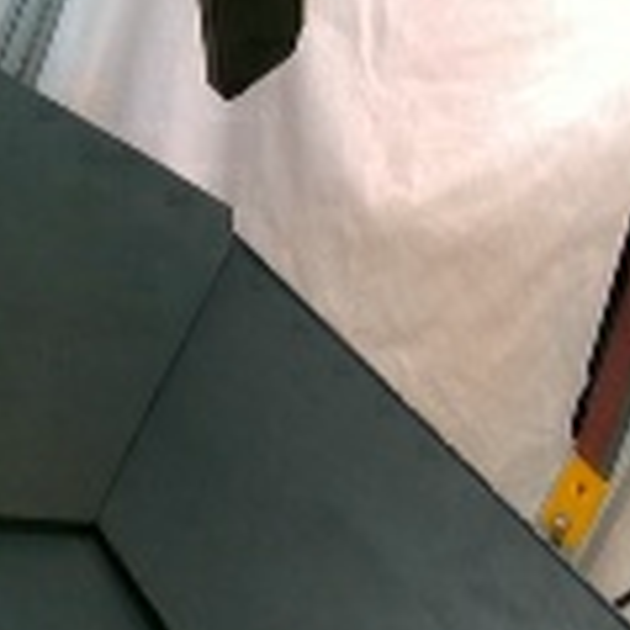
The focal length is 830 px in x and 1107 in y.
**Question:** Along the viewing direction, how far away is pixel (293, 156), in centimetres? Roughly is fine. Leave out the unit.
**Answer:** 76

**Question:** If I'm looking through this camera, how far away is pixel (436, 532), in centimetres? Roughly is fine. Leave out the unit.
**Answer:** 51

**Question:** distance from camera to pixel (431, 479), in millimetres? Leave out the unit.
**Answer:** 533

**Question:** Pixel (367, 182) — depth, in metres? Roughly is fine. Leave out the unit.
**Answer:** 0.71

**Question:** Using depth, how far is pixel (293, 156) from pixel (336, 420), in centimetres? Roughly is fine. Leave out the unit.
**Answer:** 26

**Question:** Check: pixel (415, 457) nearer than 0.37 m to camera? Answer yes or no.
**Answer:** no

